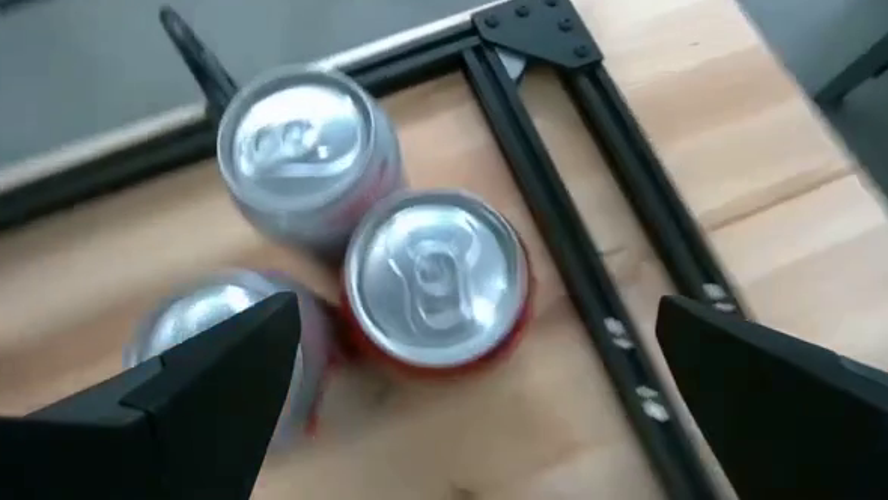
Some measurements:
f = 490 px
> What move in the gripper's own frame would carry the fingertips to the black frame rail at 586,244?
You'd move 6.4 cm right, 4.2 cm down and 14.2 cm forward.
